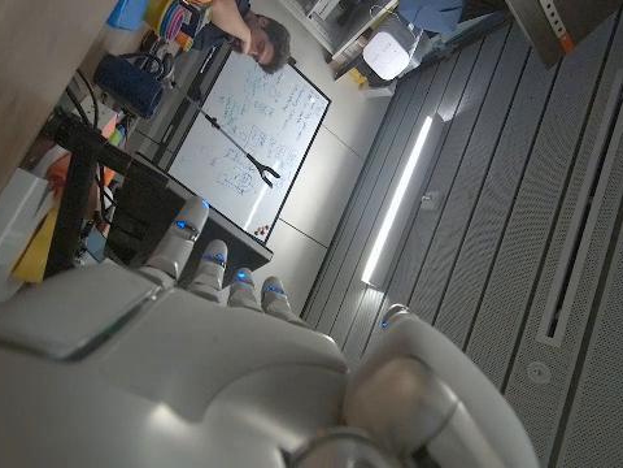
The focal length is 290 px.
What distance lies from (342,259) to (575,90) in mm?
1656

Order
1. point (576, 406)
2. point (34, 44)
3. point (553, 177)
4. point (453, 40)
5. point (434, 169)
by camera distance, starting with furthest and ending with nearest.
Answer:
1. point (453, 40)
2. point (434, 169)
3. point (553, 177)
4. point (576, 406)
5. point (34, 44)

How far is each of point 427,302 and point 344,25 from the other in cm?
208.6

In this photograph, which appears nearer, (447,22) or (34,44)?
(34,44)

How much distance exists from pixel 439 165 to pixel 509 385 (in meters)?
1.285

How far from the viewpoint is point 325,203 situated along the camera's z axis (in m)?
2.566

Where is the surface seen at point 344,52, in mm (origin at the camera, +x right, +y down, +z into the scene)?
(265, -1337, 2336)

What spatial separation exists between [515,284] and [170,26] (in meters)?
1.499

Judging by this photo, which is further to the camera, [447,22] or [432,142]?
[432,142]

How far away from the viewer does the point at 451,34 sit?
2.232 m

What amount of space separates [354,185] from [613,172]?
1.743 meters

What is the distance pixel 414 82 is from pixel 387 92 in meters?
0.363

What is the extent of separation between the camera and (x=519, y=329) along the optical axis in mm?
1183

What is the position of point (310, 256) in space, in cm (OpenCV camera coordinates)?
(-0.6, 18.8, 253.2)

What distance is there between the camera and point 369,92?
2.591 m

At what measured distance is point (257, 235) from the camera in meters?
2.049

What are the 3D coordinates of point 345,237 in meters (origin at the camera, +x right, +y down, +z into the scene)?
(0.298, 0.028, 2.488)

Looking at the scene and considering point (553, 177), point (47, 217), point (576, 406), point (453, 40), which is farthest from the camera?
point (453, 40)

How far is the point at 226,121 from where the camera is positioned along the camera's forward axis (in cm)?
195.1

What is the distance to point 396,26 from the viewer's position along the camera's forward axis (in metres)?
1.887

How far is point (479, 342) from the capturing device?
1.285m

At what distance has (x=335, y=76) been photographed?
8.284 feet

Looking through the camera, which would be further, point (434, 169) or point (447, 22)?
point (434, 169)
